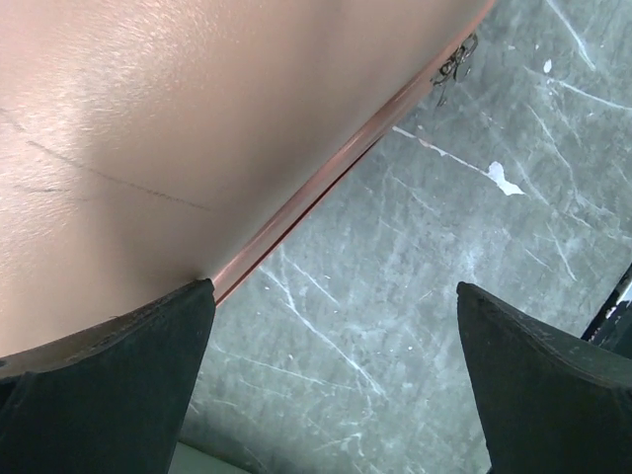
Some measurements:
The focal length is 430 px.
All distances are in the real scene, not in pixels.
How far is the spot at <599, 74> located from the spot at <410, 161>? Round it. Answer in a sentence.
Measured in 3D, the distance from the spot at <599, 74> to the spot at <410, 161> is 14cm.
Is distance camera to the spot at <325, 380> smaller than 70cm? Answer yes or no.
yes
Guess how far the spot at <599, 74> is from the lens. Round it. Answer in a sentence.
The spot at <599, 74> sits 28cm from the camera.
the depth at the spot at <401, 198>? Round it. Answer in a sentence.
The spot at <401, 198> has a depth from the camera of 32cm.
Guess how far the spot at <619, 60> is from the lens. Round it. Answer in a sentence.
The distance between the lens and the spot at <619, 60> is 28cm.
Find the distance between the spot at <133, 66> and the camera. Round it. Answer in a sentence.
The camera sees the spot at <133, 66> at a depth of 12cm.
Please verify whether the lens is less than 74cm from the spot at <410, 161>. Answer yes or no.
yes
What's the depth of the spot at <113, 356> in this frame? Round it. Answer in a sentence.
Looking through the camera, the spot at <113, 356> is about 9cm away.
